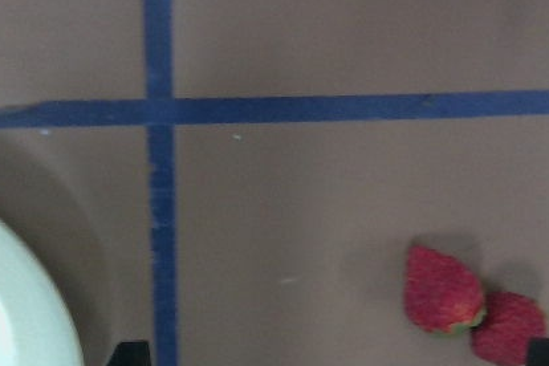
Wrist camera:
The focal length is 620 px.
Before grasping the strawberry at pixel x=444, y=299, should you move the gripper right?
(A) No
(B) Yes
(B)
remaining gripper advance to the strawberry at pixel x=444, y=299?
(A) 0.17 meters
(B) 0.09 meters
(B)
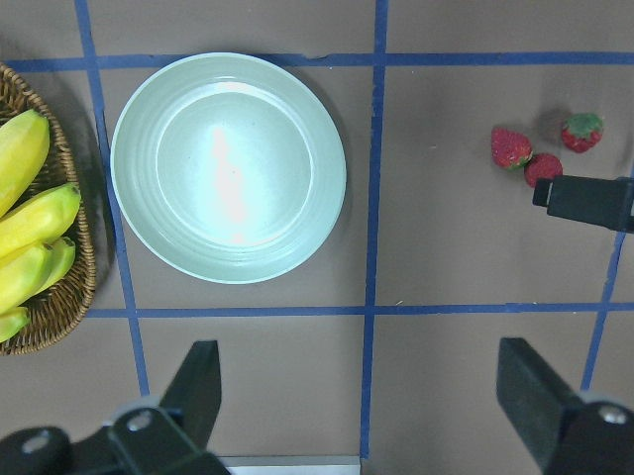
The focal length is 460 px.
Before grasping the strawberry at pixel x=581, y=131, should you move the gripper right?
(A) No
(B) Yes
(B)
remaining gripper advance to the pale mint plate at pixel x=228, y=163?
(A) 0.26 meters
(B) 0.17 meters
(A)
